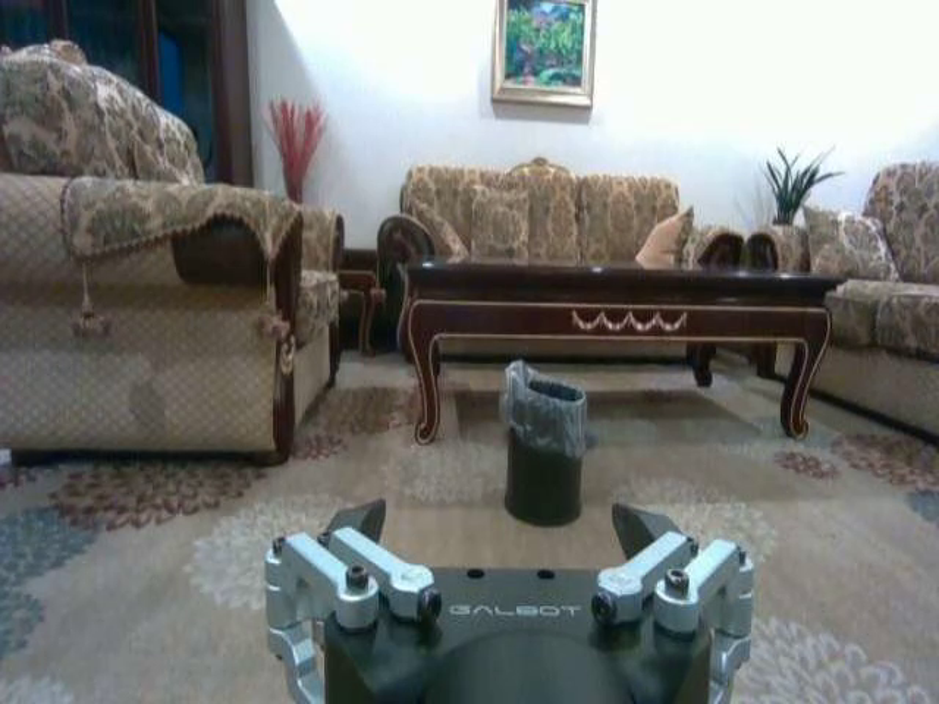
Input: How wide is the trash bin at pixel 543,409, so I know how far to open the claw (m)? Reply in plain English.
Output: My estimate is 0.20 metres.
